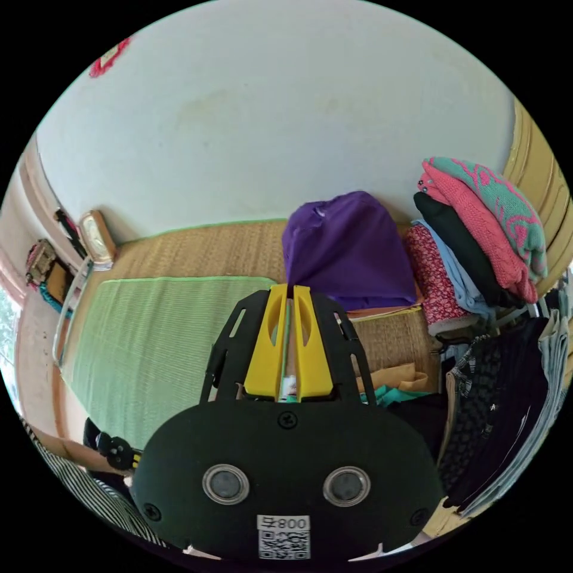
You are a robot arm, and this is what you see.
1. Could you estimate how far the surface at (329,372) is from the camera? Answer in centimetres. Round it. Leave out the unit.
6
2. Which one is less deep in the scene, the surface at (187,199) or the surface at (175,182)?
surface at (175,182)
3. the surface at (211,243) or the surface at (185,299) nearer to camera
surface at (185,299)
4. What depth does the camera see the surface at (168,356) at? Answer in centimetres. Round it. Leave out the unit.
38
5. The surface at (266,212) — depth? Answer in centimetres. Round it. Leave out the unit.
55
